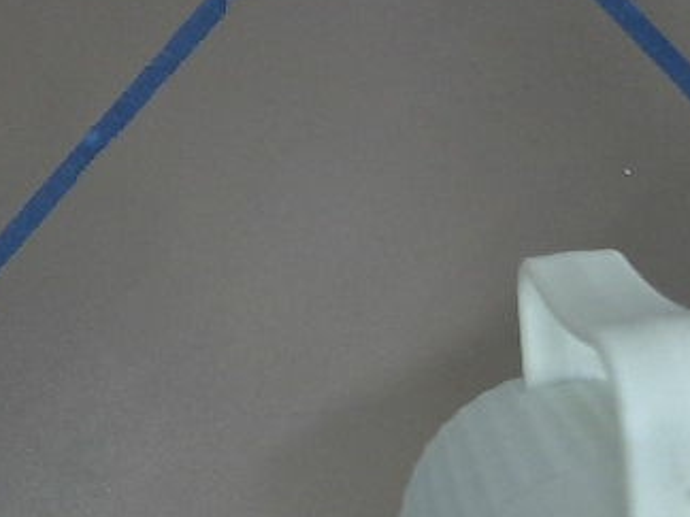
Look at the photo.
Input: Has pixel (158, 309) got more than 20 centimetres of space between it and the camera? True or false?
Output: true
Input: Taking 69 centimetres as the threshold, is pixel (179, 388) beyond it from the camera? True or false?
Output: false
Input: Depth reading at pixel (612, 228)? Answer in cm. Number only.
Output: 44.6
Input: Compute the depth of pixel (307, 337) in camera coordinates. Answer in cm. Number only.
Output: 46.1
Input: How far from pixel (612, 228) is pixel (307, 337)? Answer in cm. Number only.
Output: 14.8
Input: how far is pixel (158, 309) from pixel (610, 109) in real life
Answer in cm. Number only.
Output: 21.8
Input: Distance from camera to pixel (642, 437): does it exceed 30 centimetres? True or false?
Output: false
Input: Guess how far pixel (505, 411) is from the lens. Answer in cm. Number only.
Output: 22.1
